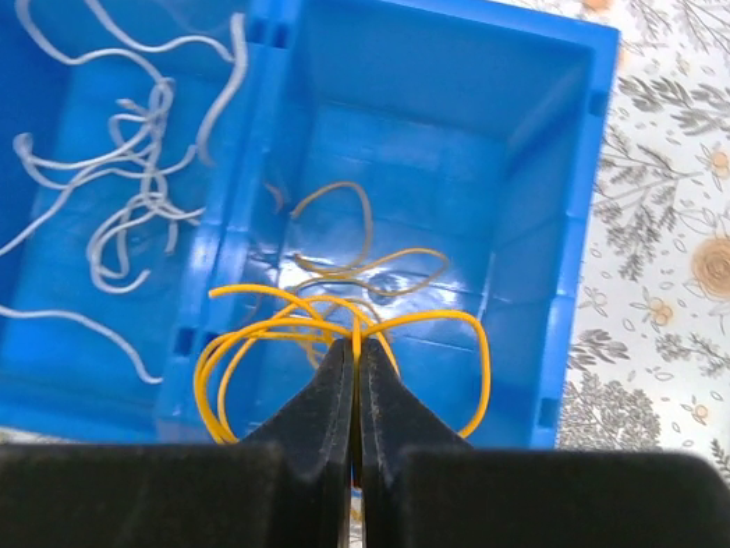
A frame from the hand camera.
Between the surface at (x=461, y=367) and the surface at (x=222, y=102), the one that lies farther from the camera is the surface at (x=461, y=367).
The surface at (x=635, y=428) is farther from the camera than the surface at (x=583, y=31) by 0.094 m.
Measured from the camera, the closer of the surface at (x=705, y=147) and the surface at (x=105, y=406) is the surface at (x=105, y=406).
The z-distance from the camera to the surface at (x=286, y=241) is 0.335 m.
